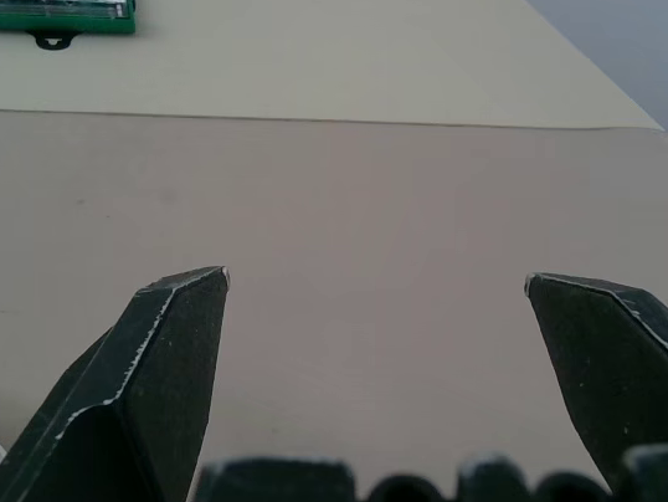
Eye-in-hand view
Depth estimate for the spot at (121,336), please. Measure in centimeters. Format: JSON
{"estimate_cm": 6.6}
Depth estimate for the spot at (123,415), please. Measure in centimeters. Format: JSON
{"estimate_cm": 5.7}
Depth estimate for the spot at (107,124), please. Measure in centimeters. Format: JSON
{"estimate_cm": 28.0}
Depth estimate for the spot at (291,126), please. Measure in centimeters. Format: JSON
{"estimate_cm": 30.9}
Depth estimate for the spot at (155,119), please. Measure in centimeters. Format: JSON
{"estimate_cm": 29.1}
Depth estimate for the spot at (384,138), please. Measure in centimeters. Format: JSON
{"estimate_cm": 31.6}
